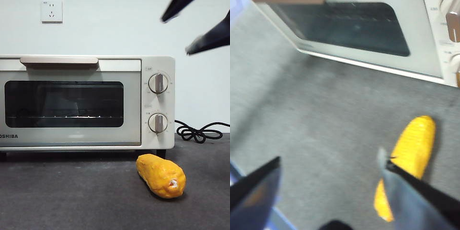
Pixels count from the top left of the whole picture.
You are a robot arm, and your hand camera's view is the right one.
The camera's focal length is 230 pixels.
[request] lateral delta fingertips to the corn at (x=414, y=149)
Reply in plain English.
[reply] Laterally, the corn at (x=414, y=149) lies away from the gripper tips by 9.8 cm to the right.
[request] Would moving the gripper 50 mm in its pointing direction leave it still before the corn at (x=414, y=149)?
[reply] Yes.
